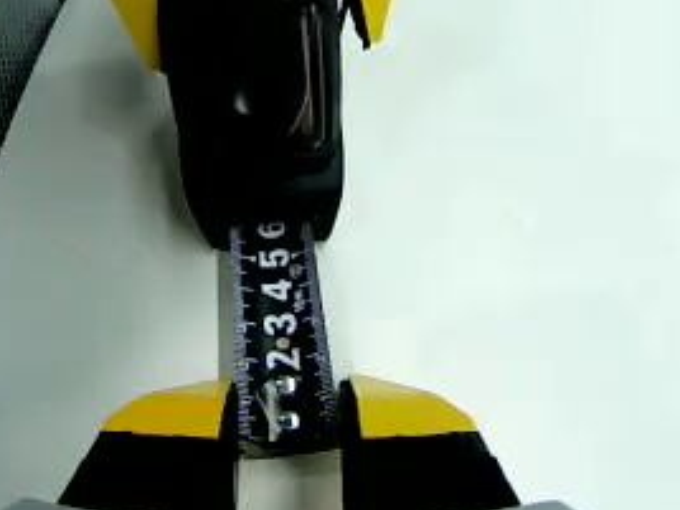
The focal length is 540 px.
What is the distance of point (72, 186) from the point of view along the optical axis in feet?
0.553

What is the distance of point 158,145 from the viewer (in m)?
0.180

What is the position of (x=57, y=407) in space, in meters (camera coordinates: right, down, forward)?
(-0.074, 0.045, 0.129)

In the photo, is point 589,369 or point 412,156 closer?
point 589,369

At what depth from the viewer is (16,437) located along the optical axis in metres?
0.122

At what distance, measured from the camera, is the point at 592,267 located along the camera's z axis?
16.0 cm

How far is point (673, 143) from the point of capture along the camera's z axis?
19.0cm

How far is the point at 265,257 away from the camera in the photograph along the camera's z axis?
147 mm

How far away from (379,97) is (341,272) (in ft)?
0.255

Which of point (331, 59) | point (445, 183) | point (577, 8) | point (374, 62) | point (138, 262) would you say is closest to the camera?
point (331, 59)

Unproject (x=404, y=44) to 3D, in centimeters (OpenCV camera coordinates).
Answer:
(2.9, -8.9, 21.7)

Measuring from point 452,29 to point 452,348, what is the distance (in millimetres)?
150

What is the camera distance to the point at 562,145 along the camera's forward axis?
0.187 metres

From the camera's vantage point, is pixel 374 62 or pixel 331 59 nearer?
pixel 331 59

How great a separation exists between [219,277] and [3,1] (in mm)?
179

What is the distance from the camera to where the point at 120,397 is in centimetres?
13.3

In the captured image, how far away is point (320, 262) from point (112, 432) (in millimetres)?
86

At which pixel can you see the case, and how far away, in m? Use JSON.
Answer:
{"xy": [257, 105], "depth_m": 0.124}
